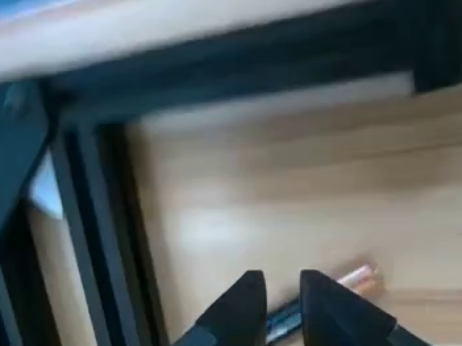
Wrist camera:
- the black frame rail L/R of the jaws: right
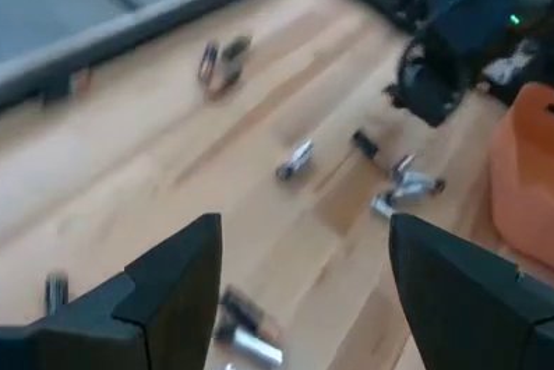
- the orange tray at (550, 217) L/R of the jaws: right
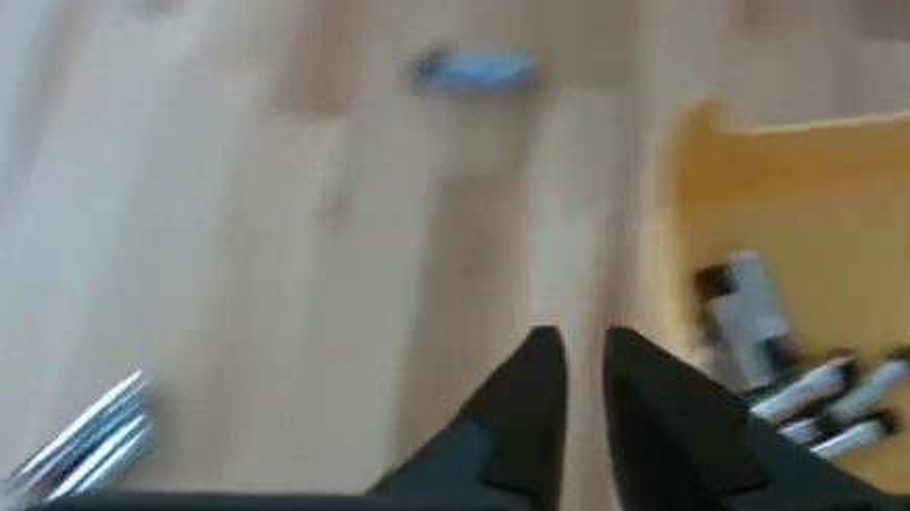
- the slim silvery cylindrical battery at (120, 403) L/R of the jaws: left
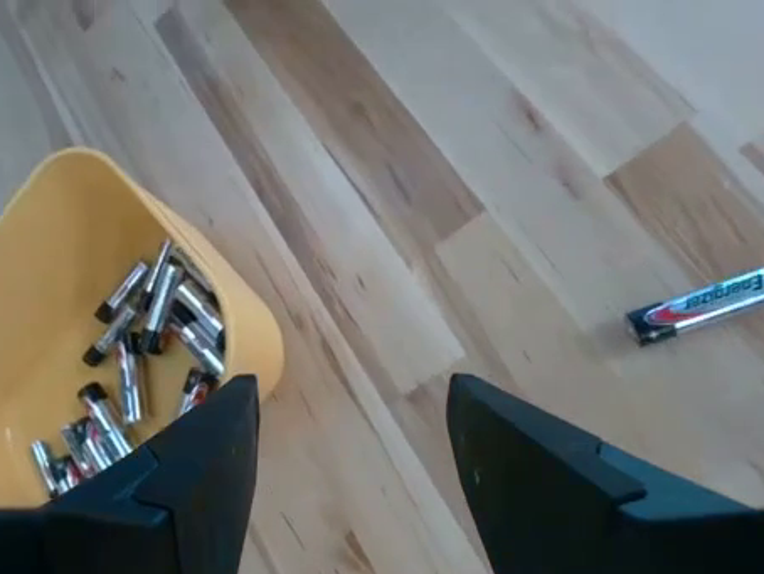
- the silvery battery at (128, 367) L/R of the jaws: left
